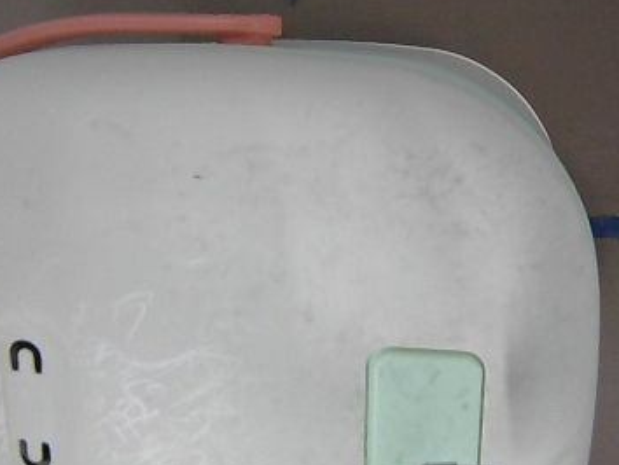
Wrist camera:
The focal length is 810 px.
| depth reading for pixel (25, 145) | 7.4 inches |
| pixel (570, 249) depth from viewpoint | 6.8 inches |
| depth reading for pixel (278, 6) | 13.6 inches |
| depth of pixel (46, 326) | 7.6 inches |
| pixel (222, 84)-pixel (387, 42) closer to camera | pixel (222, 84) |
| pixel (222, 84) to pixel (25, 145) straight line | 1.8 inches |
